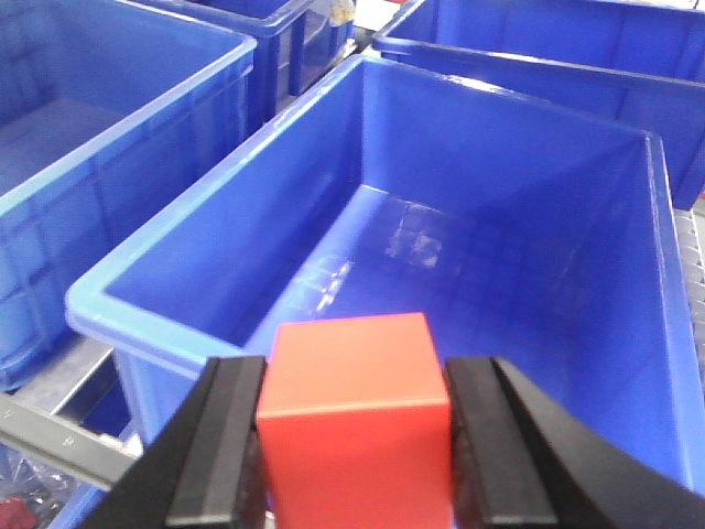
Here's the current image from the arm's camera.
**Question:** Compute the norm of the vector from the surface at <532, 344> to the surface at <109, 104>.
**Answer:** About 25.0in, straight-line.

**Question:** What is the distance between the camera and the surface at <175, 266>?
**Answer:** 15.4in.

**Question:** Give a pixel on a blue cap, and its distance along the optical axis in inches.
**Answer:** The camera can't see the blue cap from here.

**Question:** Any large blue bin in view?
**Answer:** yes

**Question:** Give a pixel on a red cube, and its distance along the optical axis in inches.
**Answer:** <355, 425>, 3.7in

